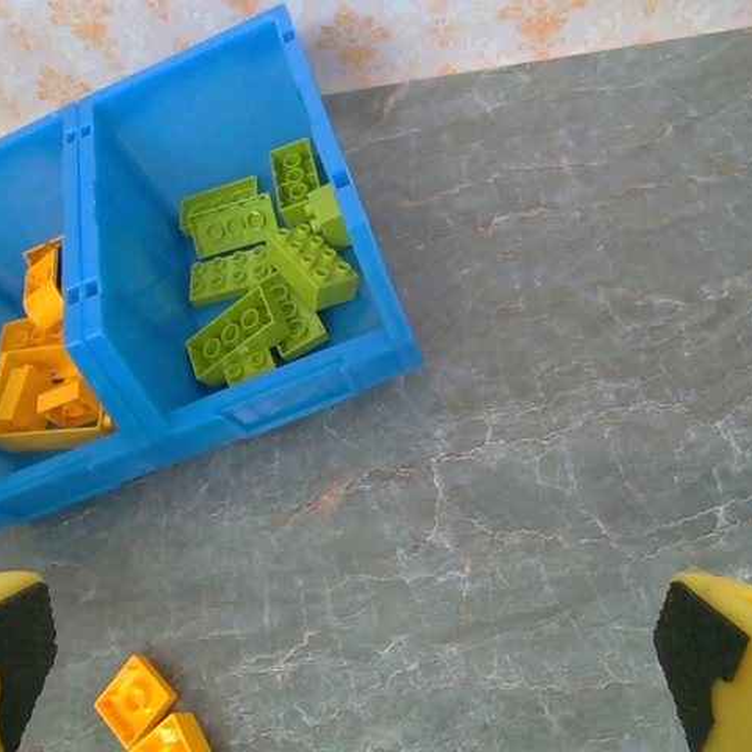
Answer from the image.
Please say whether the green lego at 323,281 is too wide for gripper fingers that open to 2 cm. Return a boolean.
true
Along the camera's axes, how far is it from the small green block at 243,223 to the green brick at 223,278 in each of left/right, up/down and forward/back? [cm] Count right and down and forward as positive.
-1.1, +4.2, -1.5
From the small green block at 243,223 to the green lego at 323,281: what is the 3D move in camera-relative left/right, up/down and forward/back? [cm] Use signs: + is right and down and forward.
+6.1, +5.2, -6.4
